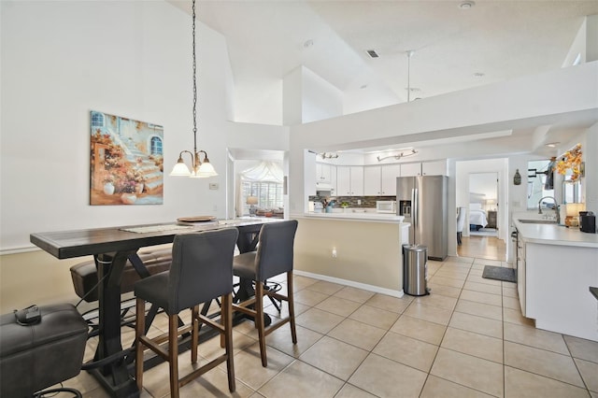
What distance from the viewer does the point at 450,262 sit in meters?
5.22

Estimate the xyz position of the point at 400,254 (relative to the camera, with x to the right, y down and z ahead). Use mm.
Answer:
(1322, 725, 3465)

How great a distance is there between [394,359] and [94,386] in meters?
2.18

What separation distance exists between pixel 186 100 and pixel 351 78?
301cm

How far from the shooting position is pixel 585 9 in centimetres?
254

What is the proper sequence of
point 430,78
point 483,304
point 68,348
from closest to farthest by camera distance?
point 68,348
point 483,304
point 430,78

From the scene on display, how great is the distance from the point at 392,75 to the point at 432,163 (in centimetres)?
241

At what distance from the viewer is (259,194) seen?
9078 mm

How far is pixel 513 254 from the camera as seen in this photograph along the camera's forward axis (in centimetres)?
468

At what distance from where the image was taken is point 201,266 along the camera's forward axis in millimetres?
1654

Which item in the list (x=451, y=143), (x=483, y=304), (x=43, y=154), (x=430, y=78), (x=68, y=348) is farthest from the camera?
(x=451, y=143)

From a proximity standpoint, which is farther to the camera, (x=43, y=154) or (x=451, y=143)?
(x=451, y=143)

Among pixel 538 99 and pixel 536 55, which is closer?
pixel 538 99

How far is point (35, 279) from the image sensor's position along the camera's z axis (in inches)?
97.3

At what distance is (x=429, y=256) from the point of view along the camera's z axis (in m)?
5.46

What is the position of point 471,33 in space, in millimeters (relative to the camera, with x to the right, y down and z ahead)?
(2029, -1952, 3127)

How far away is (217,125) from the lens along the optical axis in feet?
13.0

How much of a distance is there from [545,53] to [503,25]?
40.1 inches

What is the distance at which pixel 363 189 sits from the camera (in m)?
7.15

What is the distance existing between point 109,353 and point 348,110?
20.7 ft

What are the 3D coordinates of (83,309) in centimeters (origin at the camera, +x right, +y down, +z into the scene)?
(-228, 117, 281)

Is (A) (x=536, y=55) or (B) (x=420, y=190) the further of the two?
(B) (x=420, y=190)

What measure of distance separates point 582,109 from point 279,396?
11.5ft
